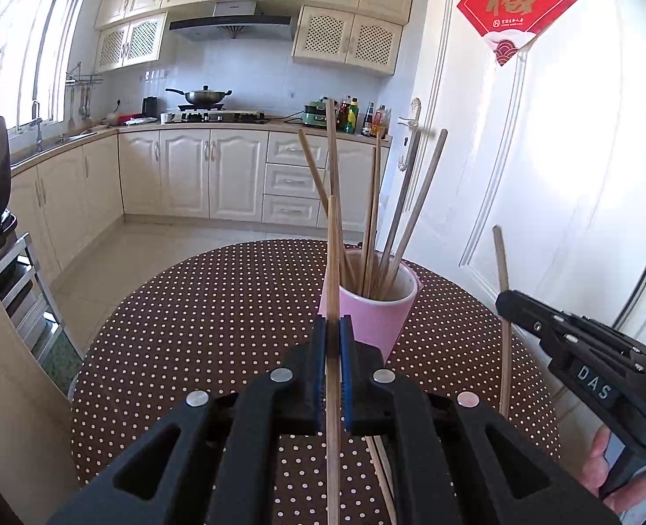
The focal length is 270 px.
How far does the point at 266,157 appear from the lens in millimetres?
1656

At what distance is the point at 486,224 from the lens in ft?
1.665

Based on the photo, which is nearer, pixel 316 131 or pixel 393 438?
pixel 393 438

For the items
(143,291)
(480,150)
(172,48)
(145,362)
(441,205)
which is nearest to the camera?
(145,362)

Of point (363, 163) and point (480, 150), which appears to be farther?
point (363, 163)

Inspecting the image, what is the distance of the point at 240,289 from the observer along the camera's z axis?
34.3 cm

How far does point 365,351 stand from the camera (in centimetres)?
9.0

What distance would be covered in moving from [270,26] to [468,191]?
1.716m

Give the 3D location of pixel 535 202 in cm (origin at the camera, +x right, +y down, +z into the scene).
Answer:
(38.3, -10.6, 37.2)

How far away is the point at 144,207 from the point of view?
5.710 ft

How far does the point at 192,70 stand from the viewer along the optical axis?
64.41 inches

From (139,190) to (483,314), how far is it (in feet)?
7.114

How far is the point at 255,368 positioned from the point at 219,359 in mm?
38

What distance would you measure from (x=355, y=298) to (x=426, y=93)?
758 millimetres

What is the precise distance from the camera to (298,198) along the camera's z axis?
6.012 feet

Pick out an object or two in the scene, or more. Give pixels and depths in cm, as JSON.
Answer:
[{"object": "pink cup", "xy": [375, 319], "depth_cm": 20.0}, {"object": "brown dotted cloth", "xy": [199, 336], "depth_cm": 26.5}, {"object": "white door", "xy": [551, 204], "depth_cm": 33.6}]

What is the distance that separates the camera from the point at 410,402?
6.5 cm

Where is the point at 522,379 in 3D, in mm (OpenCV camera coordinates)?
(251, 151, 253)
